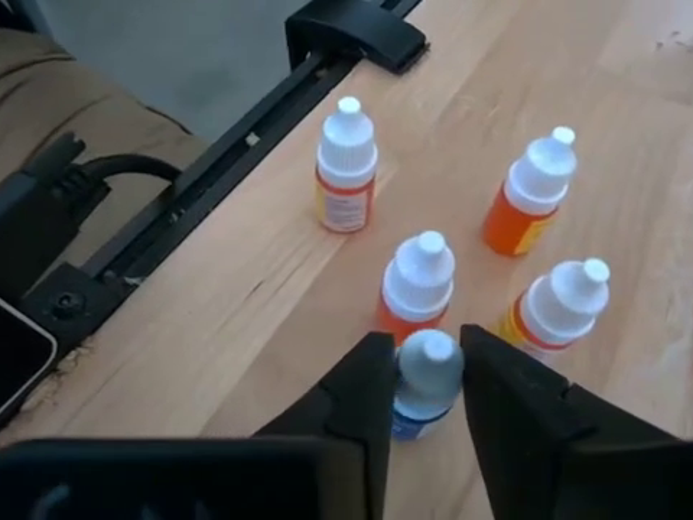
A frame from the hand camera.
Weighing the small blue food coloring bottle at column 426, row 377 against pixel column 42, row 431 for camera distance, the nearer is the small blue food coloring bottle at column 426, row 377.
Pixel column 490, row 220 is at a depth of 15.4cm.
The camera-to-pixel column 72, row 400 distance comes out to 13.1cm.
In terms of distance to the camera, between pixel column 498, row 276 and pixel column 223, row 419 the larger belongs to pixel column 498, row 276.
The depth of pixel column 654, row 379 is 13.7cm.
